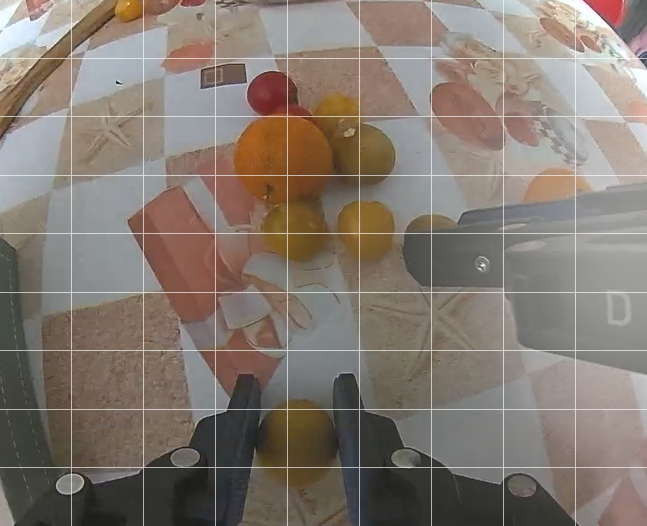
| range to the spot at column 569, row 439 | 4.9 in |
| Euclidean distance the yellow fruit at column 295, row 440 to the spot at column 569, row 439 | 4.6 in |
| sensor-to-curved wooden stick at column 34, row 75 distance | 7.3 in |
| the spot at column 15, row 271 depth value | 5.2 in |
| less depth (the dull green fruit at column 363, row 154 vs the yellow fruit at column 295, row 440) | the yellow fruit |
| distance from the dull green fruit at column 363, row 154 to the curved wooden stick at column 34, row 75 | 9.3 in |
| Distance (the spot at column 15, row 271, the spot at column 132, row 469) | 4.1 in |
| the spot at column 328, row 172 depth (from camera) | 5.5 in |
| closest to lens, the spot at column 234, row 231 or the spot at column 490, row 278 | the spot at column 490, row 278 |
